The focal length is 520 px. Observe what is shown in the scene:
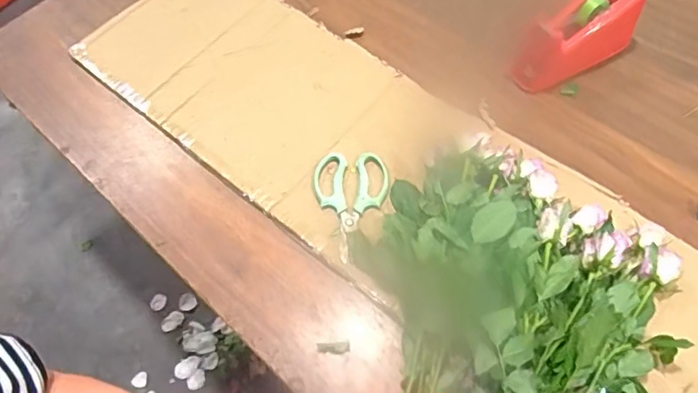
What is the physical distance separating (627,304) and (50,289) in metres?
1.467

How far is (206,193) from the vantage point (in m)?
0.737

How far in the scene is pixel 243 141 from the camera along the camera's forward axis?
0.773 metres

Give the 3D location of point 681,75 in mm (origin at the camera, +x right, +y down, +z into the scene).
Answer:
(543, -198, 853)

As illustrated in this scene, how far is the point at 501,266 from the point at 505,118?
28.4 cm

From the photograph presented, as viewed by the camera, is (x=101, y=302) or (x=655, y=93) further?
(x=101, y=302)

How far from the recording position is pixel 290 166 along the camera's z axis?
2.424 ft

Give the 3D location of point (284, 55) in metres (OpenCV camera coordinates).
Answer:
(-0.107, -0.234, 0.866)

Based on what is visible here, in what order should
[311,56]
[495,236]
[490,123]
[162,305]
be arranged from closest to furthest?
1. [495,236]
2. [490,123]
3. [311,56]
4. [162,305]

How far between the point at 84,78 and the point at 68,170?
2.791 ft

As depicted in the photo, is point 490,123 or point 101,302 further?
point 101,302

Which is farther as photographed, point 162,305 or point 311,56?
point 162,305

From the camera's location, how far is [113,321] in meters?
1.397

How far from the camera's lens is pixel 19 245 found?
153.7cm

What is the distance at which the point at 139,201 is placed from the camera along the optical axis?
74.1 centimetres

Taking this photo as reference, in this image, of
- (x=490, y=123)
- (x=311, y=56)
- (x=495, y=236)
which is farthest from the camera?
(x=311, y=56)

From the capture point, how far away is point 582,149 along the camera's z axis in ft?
2.477

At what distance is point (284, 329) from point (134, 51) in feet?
1.737

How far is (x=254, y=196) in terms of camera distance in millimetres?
716

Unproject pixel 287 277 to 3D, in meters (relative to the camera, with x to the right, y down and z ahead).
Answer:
(-0.080, 0.104, 0.673)

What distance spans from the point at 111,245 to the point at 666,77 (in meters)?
1.352

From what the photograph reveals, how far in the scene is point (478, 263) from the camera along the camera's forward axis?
0.603m

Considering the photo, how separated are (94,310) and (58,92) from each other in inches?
31.07
